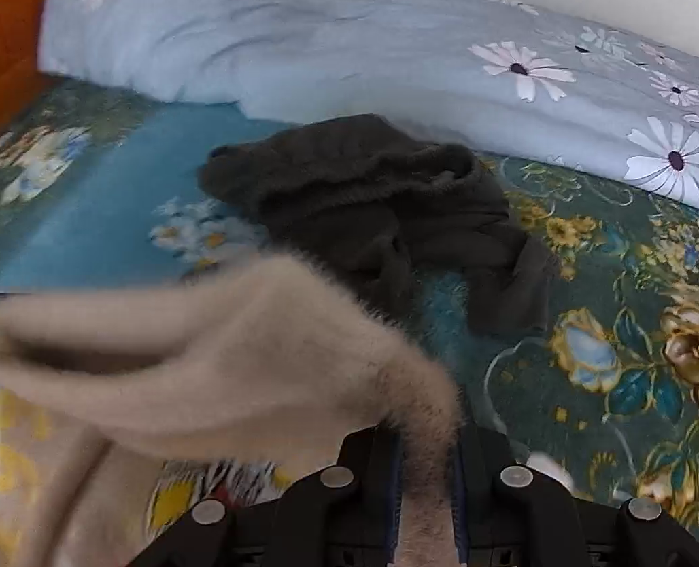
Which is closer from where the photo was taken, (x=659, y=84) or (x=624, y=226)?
(x=624, y=226)

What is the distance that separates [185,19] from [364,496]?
833mm

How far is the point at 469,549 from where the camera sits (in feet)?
0.215

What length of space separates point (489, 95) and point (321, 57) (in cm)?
28.2

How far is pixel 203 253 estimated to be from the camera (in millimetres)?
455

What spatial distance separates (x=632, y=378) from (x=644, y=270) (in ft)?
0.486

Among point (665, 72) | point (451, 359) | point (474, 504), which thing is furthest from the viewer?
point (665, 72)

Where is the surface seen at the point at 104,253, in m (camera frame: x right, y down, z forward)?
(-0.309, -0.034, 0.461)

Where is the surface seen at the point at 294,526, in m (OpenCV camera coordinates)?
(-0.012, 0.044, 0.067)

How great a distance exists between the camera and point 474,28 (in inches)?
29.42

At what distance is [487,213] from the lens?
0.387 metres

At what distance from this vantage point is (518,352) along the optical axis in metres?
0.338

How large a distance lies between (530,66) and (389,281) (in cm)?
53.9

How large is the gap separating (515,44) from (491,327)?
0.660m

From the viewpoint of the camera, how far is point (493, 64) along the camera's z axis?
0.606m

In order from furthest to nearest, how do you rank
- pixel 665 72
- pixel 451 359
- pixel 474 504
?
pixel 665 72 > pixel 451 359 > pixel 474 504

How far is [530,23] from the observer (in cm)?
84.7

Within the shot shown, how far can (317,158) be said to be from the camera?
1.365 ft

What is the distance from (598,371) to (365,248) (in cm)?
24.0

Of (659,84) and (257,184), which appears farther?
(659,84)

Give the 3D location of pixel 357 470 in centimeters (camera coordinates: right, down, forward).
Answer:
(0.1, 4.1, 8.7)

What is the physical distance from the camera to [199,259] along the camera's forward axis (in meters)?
0.450

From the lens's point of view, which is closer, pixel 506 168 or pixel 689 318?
pixel 689 318
